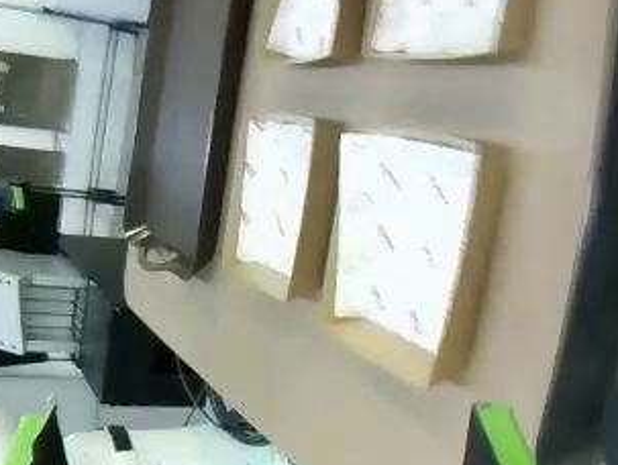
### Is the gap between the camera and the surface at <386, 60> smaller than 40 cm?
No.

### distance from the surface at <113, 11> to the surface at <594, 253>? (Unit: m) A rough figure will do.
3.99 m.

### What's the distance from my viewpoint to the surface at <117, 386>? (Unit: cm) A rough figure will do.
166 cm.

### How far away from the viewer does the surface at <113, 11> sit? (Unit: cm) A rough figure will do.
392 cm.

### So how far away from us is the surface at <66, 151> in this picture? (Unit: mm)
4008 mm.

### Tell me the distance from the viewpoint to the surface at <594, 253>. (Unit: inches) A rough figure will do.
13 in.

